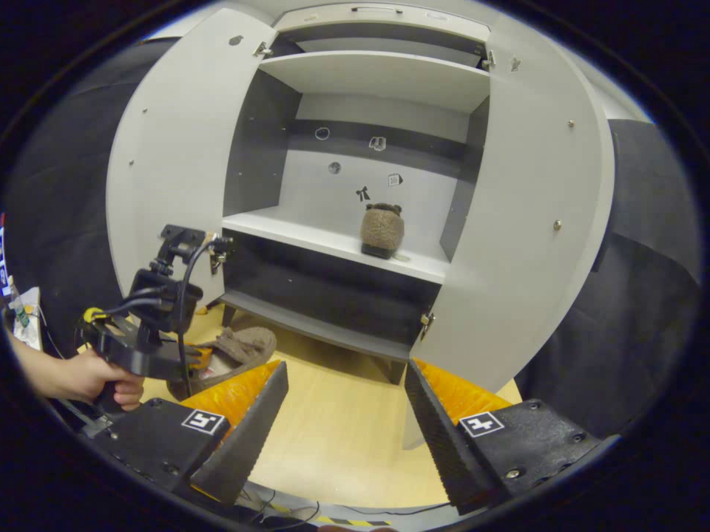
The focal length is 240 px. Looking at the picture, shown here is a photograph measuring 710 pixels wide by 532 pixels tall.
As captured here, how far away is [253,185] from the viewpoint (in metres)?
0.540

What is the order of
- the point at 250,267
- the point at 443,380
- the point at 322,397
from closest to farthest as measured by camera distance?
1. the point at 443,380
2. the point at 322,397
3. the point at 250,267

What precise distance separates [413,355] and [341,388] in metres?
0.184

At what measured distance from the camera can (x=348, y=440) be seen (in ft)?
1.041

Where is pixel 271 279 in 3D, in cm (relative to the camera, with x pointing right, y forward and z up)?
(-22.7, 61.1, -4.1)

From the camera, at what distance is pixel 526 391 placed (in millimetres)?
770

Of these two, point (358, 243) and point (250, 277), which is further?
point (250, 277)

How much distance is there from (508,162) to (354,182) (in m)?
0.477

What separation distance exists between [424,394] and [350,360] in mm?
470

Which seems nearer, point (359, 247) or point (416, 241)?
point (359, 247)

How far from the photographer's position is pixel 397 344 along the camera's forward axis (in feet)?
1.482

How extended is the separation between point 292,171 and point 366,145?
242 millimetres

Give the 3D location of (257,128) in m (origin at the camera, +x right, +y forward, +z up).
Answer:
(-0.235, 0.448, 0.384)

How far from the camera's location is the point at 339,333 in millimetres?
457

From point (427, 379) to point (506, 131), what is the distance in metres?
0.317

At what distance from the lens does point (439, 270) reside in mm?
400

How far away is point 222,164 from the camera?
0.381m

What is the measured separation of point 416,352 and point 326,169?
0.585 metres

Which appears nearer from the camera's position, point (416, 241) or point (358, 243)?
point (358, 243)

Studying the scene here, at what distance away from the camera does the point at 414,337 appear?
18.93 inches

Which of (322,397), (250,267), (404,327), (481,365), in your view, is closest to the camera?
(481,365)

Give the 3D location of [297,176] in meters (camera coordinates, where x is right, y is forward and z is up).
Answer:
(-0.173, 0.662, 0.310)

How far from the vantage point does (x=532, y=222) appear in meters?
0.159
